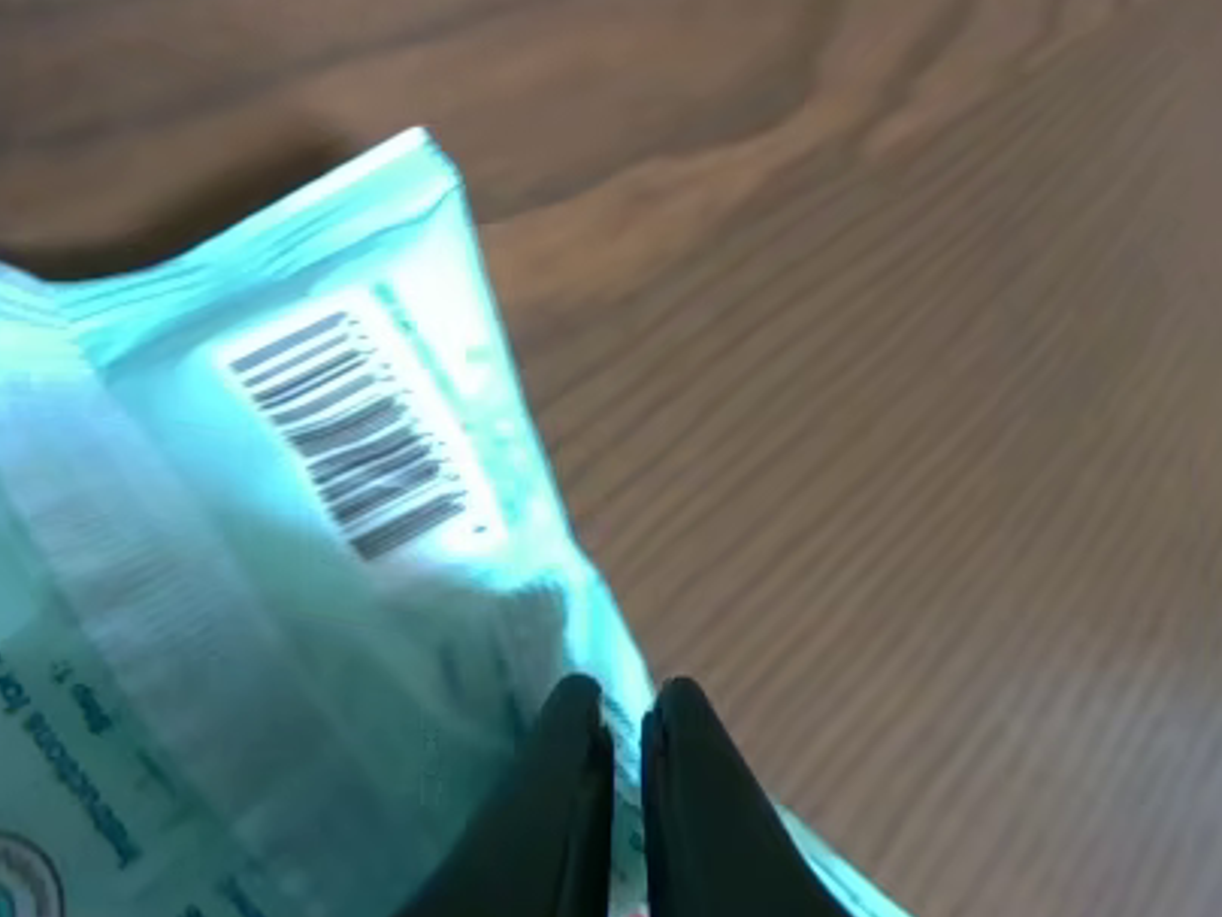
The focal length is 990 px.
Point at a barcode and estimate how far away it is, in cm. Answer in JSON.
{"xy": [325, 379], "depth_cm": 10.4}
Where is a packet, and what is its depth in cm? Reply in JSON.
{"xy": [131, 606], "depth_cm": 9.2}
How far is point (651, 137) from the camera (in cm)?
16.1
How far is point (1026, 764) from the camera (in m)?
0.160
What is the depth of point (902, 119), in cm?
20.2
